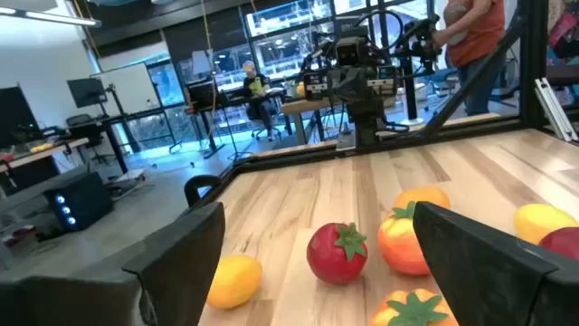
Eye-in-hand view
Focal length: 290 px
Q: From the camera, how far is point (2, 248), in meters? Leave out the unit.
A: 2.719
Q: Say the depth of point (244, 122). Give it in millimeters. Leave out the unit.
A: 4382
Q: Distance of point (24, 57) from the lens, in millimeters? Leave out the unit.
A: 3608
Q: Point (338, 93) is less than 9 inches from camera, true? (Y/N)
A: N
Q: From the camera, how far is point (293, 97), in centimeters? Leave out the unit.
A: 219.4
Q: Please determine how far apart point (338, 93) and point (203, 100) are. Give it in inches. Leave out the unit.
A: 147.7
